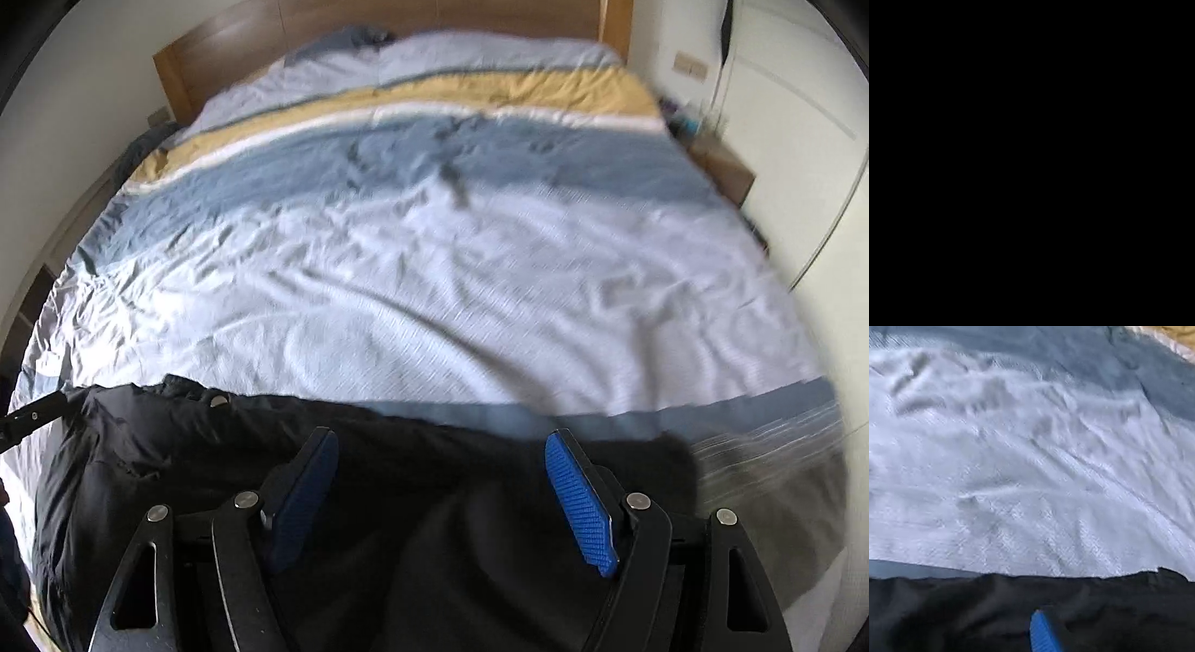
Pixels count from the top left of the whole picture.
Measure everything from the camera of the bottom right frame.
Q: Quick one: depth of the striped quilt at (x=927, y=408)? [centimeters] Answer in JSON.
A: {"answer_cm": 36.0}
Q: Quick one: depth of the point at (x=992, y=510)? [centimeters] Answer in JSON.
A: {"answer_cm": 31.9}
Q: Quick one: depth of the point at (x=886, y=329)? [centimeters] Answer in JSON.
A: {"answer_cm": 42.0}
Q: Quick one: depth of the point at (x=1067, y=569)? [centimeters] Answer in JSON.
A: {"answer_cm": 31.7}
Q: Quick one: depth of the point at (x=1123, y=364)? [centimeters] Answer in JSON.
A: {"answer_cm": 58.7}
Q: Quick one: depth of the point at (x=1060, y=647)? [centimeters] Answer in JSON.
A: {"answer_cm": 9.4}
